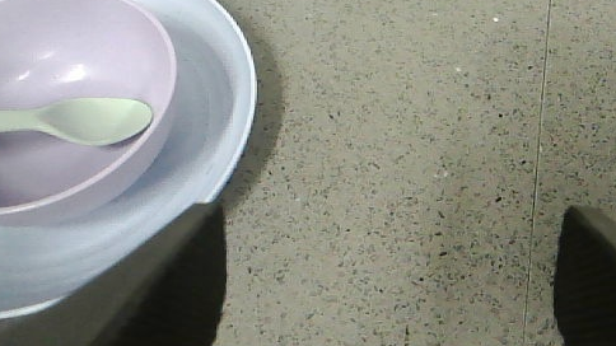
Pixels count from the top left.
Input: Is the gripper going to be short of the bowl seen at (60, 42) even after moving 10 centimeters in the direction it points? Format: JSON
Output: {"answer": true}
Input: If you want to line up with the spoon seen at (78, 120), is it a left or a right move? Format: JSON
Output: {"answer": "left"}
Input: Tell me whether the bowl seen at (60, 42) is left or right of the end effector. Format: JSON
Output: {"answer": "left"}
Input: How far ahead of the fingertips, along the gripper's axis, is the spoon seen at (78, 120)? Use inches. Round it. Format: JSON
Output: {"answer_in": 8}
